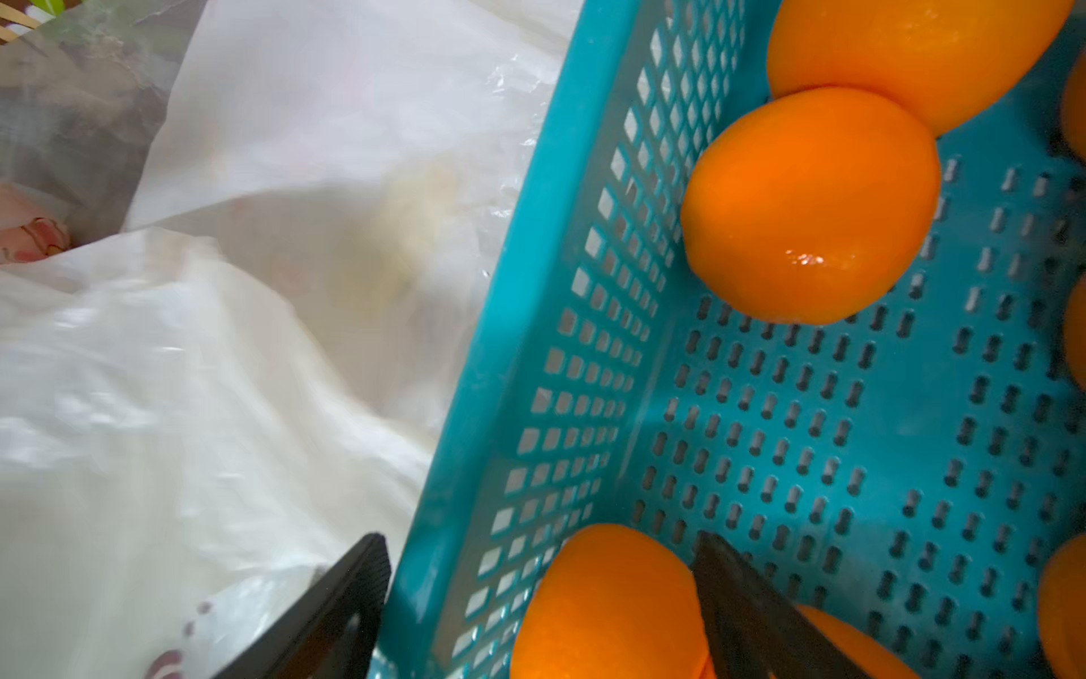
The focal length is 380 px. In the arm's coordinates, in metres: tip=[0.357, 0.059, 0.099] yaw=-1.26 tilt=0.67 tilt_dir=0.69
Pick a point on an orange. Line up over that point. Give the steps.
Orange: at (812, 192)
Going straight down, the gripper lands at: (575, 512)
Offset right in the picture: about 0.073 m
Offset up in the picture: about 0.091 m
Picture right, in the arm's axes = (cos(yaw), sin(yaw)) = (cos(-1.26), sin(-1.26)) = (0.306, -0.952)
Picture up, in the arm's axes = (-sin(yaw), cos(yaw)) = (0.952, 0.306)
Move = offset right * picture right + offset up * picture up = 0.073 * (0.306, -0.952) + 0.091 * (0.952, 0.306) = (0.109, -0.042) m
Target = tip + move = (0.357, 0.059) + (0.109, -0.042) = (0.466, 0.017) m
Length of the move = sqrt(0.109^2 + (-0.042)^2) = 0.117 m
Lined up before the move (within 0.02 m)? 0.117 >= 0.02, so no
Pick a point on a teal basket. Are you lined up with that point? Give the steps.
Teal basket: at (873, 446)
Going straight down, the gripper lands at: (575, 512)
Offset right in the picture: about 0.107 m
Offset up in the picture: about 0.020 m
Picture right, in the arm's axes = (cos(yaw), sin(yaw)) = (cos(-1.26), sin(-1.26)) = (0.306, -0.952)
Picture up, in the arm's axes = (-sin(yaw), cos(yaw)) = (0.952, 0.306)
Move = offset right * picture right + offset up * picture up = 0.107 * (0.306, -0.952) + 0.020 * (0.952, 0.306) = (0.052, -0.096) m
Target = tip + move = (0.357, 0.059) + (0.052, -0.096) = (0.409, -0.037) m
Length of the move = sqrt(0.052^2 + (-0.096)^2) = 0.109 m
Lined up (within 0.02 m)? 0.109 >= 0.02, so no
